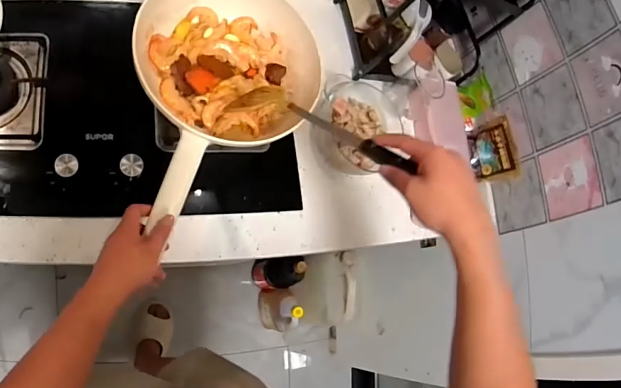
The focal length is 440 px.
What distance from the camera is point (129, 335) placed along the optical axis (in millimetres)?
1277

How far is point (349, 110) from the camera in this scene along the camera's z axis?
89.0 centimetres

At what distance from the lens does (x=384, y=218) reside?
2.979 ft

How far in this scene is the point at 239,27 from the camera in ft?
2.373

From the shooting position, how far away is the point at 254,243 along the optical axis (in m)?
0.747

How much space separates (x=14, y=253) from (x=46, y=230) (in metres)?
0.066

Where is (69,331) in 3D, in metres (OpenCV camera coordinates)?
(-0.221, 0.140, 0.359)

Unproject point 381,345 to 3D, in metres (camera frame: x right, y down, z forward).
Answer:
(0.291, 0.564, 1.559)

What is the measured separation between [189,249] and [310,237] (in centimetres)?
22.3

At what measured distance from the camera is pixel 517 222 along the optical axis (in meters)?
0.933

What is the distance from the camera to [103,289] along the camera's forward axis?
0.408 metres

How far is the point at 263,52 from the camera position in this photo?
748 mm

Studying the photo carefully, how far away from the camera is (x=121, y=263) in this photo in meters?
0.433

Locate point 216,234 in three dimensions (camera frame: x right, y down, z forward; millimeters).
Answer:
(-158, 69, 723)
